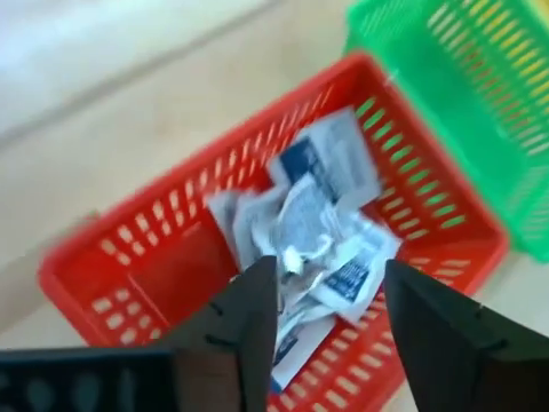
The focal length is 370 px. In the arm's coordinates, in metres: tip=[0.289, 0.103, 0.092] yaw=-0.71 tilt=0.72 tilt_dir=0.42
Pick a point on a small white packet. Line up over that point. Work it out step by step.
Small white packet: pixel (303, 339)
Spot straight below the gripper: (265, 293)
Error right in the image ≈ 0.017 m
Error up in the image ≈ -0.023 m
Image right, in the arm's axes = (cos(yaw), sin(yaw)) = (cos(-0.71), sin(-0.71)) = (0.758, -0.652)
Image up, in the arm's axes = (-sin(yaw), cos(yaw)) = (0.652, 0.758)
Move = error right × image right + error up × image up = 0.017 × (0.758, -0.652) + (-0.023) × (0.652, 0.758) = (-0.002, -0.029) m
New position = tip + move = (0.289, 0.103) + (-0.002, -0.029) = (0.287, 0.074) m
Length of the move = √((-0.002)² + (-0.029)²) = 0.029 m
Already lined up (within 0.02 m)? 0.029 ≥ 0.02, so no
